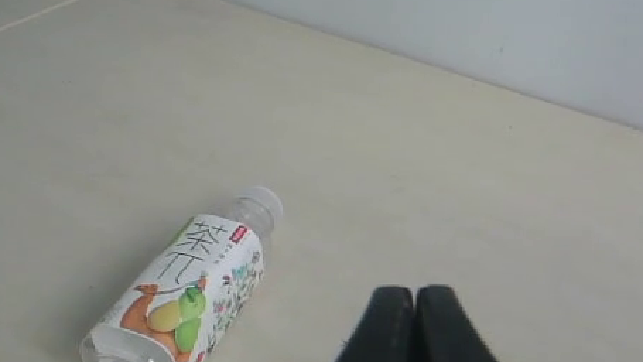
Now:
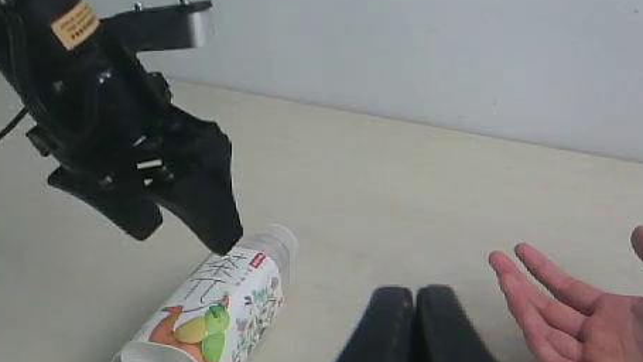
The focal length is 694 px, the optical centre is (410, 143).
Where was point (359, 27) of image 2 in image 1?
out of view
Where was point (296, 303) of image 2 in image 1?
[277, 270]
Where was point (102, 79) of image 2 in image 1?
moved
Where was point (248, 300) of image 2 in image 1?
[226, 280]
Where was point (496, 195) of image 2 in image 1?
[494, 158]
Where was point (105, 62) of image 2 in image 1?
moved
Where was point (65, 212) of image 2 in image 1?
[40, 140]
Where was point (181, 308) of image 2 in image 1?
[155, 289]
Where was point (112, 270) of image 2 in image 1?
[87, 215]
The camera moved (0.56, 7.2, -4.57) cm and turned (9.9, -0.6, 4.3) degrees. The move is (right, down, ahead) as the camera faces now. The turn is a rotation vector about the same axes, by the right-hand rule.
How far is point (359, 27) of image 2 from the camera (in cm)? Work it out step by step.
Same point in image 1: out of view, so can't triangulate
Depth ≈ 87.3 cm
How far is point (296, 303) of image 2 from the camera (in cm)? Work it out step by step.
Same point in image 1: (277, 270)
Lens distortion: small
Without the rotation = (277, 270) rotated by (-9.9, 0.6, -4.3) degrees = (293, 409)
Disparity in y = 409 - 303 = 106 px
Pixels from centre = 409 - 143 = 266 px
Depth = (focal length · move down - pixels from centre · move ahead) / disparity = (694 · 7.2 - 266 · (-4.57)) / 106 = (4996.8 - (-1215.62)) / 106 = 6212.42 / 106 = 58.6 cm
